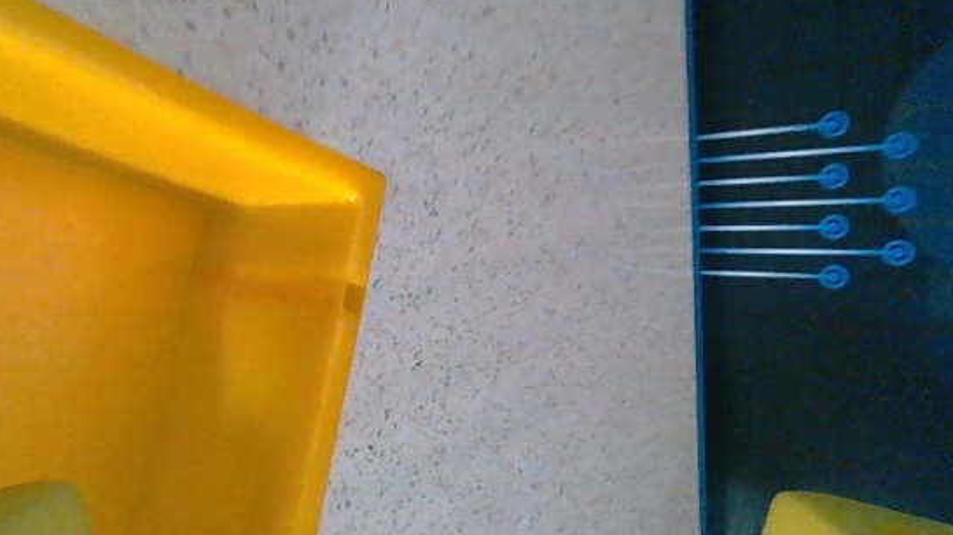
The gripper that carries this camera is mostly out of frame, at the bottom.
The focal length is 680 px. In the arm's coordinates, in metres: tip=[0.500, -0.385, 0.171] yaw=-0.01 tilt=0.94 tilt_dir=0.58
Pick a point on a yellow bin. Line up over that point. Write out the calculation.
Yellow bin: pixel (111, 270)
Spot straight below the gripper: (37, 391)
Gap right in the picture ~ 0.021 m
Gap up in the picture ~ 0.034 m
Picture right, in the arm's axes = (cos(yaw), sin(yaw)) = (cos(-0.01), sin(-0.01)) = (1.000, -0.010)
Picture up, in the arm's axes = (-sin(yaw), cos(yaw)) = (0.010, 1.000)
Move = gap right * picture right + gap up * picture up = 0.021 * (1.000, -0.010) + 0.034 * (0.010, 1.000) = (0.021, 0.034) m
Goal = tip + move = (0.500, -0.385) + (0.021, 0.034) = (0.521, -0.351) m
Distance to move = sqrt(0.021**2 + 0.034**2) = 0.040 m
Lined up to begin with (within 0.02 m)? 0.040 >= 0.02, so no
